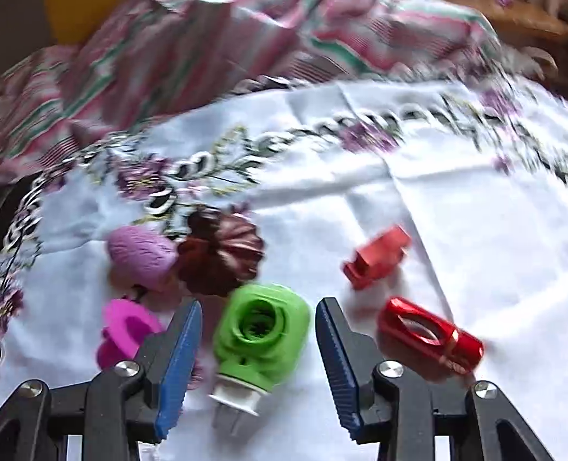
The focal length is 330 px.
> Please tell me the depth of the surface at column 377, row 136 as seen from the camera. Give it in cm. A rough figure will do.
Around 32 centimetres.
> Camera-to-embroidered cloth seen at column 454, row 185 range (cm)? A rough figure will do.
Depth: 27 centimetres.
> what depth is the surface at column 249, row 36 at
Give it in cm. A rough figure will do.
Around 40 centimetres.
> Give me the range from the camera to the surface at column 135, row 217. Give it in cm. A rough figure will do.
29 centimetres, roughly.
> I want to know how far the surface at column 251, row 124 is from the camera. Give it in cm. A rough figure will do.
Depth: 35 centimetres.
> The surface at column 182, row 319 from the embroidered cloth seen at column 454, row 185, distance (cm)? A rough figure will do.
Roughly 26 centimetres.
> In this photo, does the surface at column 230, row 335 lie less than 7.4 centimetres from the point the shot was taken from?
nope
